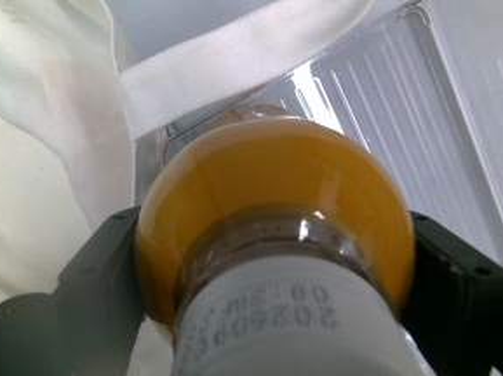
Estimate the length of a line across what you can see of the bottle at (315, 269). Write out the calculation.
Actual size ~ 6.0 cm
Edge pixels: (144, 294), (413, 256)
Apparent size = sqrt((413 - 144)**2 + (294 - 256)**2) = 272 px
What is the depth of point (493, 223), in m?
0.239
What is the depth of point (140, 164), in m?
0.149
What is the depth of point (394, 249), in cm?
8.2
